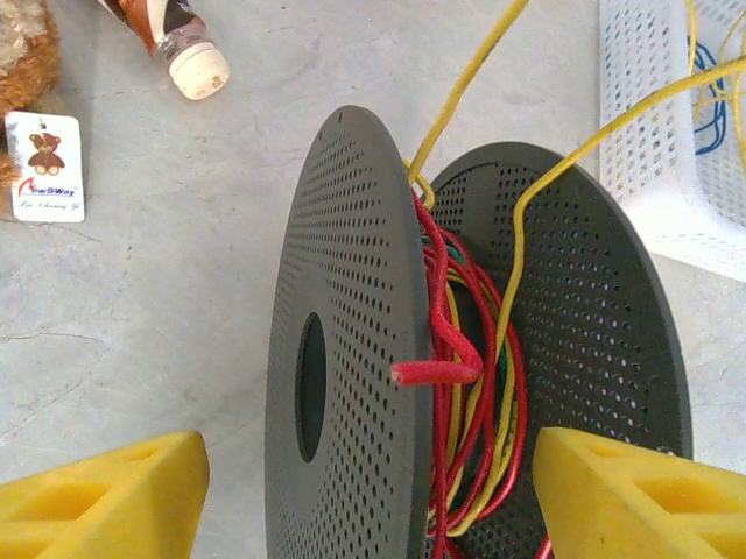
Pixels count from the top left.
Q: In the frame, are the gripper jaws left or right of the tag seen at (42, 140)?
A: Right
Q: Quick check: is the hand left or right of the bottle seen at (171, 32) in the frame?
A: Right
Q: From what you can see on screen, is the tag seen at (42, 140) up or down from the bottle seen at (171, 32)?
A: Down
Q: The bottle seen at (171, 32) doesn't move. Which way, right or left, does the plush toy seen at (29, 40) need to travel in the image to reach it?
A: Right
